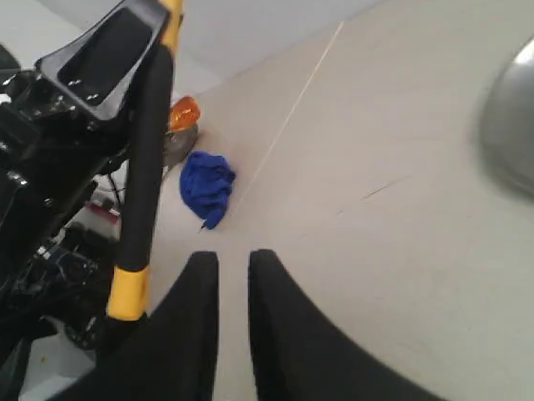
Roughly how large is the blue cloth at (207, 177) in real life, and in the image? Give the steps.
Actual span ≈ 12.7 cm
Endpoints: (197, 215), (213, 156)
Apparent span = √((213 − 197)² + (215 − 156)²) = 61 px
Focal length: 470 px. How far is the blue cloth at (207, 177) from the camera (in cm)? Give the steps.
Distance = focal length × actual span / apparent span = 470 × 12.7 / 61 = 97.9 cm
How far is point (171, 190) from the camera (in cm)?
136.5
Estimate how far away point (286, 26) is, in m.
1.058
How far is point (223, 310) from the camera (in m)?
0.669
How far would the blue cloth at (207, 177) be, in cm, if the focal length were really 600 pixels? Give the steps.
Distance = focal length × actual span / apparent span = 600 × 12.7 / 61 = 124.9 cm
